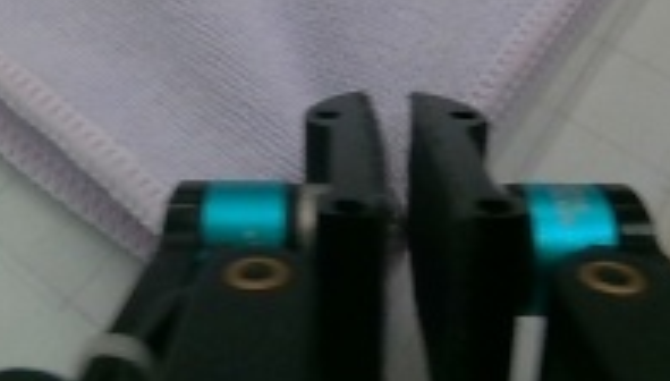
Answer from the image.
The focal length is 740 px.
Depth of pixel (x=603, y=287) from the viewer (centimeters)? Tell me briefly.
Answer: Looking through the camera, pixel (x=603, y=287) is about 7.0cm away.
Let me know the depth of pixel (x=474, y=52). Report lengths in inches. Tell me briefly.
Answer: In this image, the depth of pixel (x=474, y=52) is roughly 5.0in.
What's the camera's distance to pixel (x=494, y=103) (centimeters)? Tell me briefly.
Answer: The camera is separated from pixel (x=494, y=103) by 12.3cm.
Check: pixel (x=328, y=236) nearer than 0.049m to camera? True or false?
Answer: false
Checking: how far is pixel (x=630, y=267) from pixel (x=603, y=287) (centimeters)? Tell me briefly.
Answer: The straight-line distance between pixel (x=630, y=267) and pixel (x=603, y=287) is 0.5cm.
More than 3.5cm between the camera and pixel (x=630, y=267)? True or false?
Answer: true
